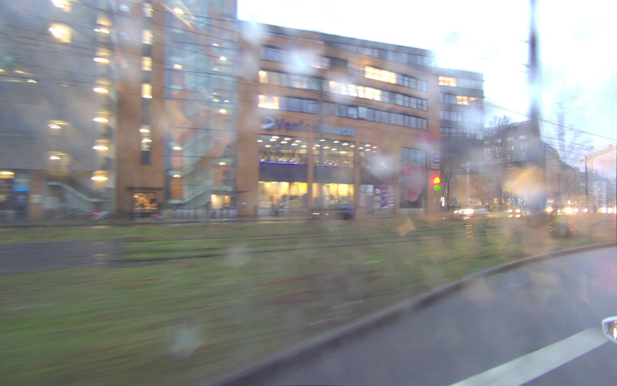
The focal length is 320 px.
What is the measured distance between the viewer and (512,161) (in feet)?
136

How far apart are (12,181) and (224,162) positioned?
19.7 m

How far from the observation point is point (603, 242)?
10898 mm

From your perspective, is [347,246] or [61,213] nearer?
[347,246]

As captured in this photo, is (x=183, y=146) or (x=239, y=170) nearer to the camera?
(x=183, y=146)

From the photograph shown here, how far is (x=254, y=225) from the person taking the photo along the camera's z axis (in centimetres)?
1835

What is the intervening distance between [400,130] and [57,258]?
49349 mm

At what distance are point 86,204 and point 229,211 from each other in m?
14.4

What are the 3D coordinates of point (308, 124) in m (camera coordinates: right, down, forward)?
(-0.04, -1.14, 5.32)

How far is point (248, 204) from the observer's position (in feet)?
136

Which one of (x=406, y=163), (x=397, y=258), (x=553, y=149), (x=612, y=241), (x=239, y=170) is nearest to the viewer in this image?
(x=397, y=258)

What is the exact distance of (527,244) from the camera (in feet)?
31.6

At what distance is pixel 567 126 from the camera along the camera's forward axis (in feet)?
39.7

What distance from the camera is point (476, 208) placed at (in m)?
33.8

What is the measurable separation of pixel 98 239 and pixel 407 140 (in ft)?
156

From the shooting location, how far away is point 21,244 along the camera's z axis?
444 inches

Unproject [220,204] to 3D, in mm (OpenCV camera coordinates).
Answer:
(-10510, 984, 36938)

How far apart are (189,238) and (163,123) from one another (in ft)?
99.0

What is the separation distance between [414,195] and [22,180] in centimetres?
5043

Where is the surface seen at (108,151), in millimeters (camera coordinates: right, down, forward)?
(-22278, -4593, 34790)

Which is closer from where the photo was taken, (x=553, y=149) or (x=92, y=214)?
(x=553, y=149)

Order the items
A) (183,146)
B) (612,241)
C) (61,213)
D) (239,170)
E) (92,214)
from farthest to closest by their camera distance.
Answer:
(239,170)
(183,146)
(92,214)
(61,213)
(612,241)

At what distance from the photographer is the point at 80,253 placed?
30.1ft
